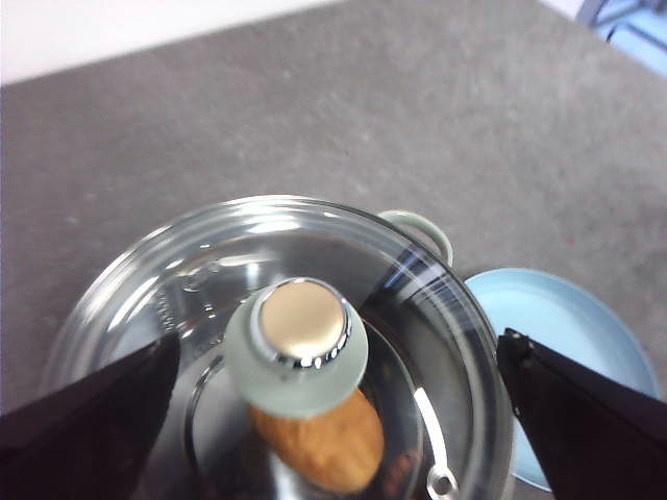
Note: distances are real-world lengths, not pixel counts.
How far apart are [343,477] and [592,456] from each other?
0.202 m

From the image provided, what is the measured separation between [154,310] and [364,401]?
13.9 cm

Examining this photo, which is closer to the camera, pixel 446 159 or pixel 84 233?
pixel 84 233

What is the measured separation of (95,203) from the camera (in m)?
0.466

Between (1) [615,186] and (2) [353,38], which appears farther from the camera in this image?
(2) [353,38]

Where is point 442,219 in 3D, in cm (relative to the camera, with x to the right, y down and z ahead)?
(11.2, -3.5, 52.3)

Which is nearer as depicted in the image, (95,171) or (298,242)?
(298,242)

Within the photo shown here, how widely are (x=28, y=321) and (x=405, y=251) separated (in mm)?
314

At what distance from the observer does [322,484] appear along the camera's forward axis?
0.279 m

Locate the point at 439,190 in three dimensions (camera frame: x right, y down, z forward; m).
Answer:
(0.114, -0.070, 0.548)

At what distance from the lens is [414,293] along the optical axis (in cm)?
32.5

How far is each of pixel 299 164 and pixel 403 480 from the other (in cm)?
35.3

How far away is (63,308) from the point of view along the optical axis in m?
0.401

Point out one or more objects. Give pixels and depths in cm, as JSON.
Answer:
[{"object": "potato", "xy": [325, 447], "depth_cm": 26.9}]

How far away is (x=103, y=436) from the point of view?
9.5cm

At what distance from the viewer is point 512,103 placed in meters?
0.664

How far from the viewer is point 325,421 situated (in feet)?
0.906

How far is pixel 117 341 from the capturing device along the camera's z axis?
0.263 m
